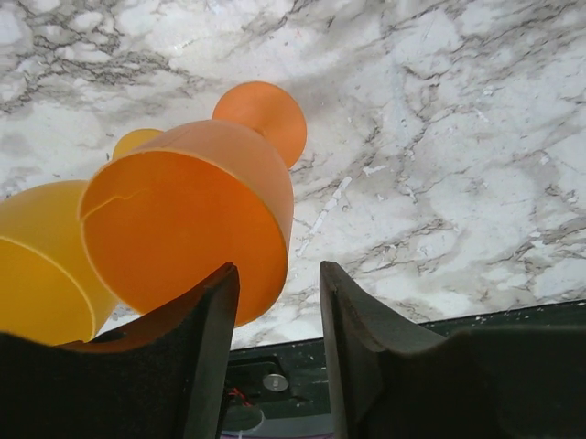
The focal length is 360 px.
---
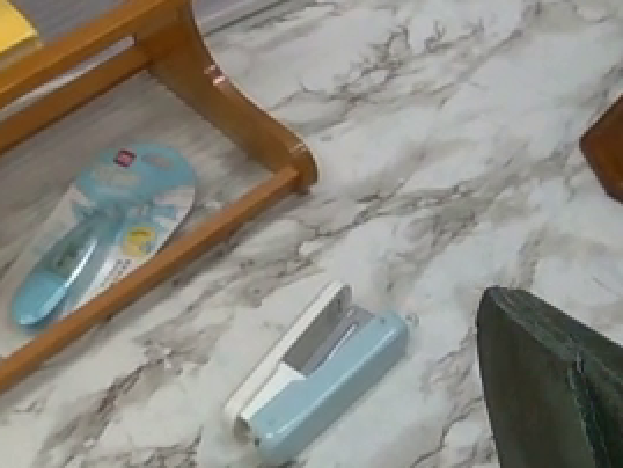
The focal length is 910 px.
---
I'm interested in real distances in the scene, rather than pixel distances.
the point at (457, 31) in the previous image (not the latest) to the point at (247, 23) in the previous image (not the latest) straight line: 14.0 cm
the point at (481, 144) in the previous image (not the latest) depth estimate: 27.0 cm
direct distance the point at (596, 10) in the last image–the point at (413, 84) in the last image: 15.4 cm
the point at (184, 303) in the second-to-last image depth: 9.8 cm
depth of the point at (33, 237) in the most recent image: 56.5 cm
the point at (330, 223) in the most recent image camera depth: 56.1 cm
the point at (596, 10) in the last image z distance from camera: 66.9 cm
